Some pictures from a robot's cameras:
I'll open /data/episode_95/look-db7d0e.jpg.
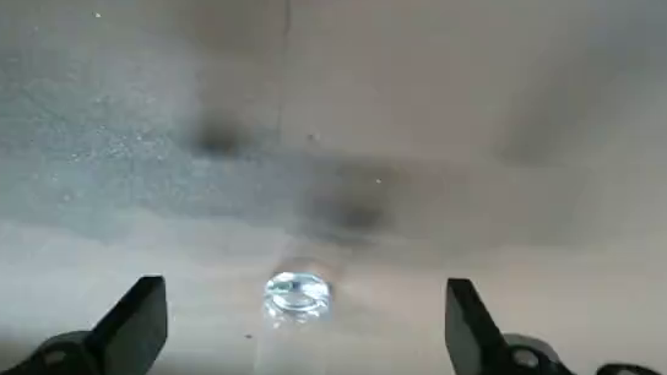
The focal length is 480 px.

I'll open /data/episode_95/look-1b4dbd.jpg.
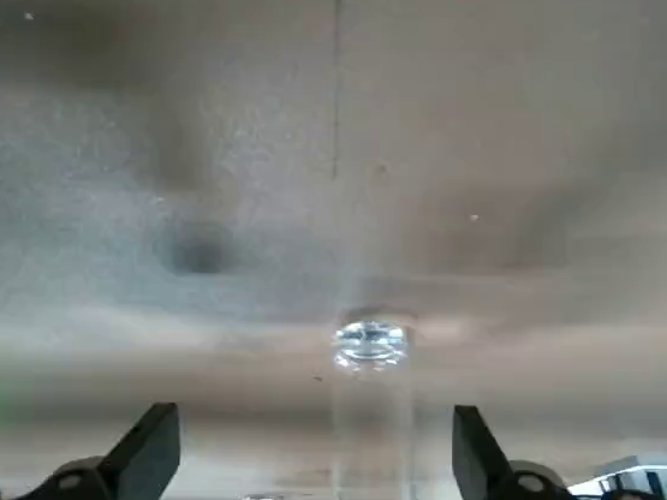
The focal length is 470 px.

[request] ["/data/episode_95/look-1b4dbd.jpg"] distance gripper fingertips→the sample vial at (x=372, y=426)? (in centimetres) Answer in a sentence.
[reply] That's about 3.5 centimeters.
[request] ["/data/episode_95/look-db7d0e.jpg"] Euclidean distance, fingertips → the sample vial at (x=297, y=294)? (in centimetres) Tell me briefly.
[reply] About 4.8 centimeters from the sample vial at (x=297, y=294).
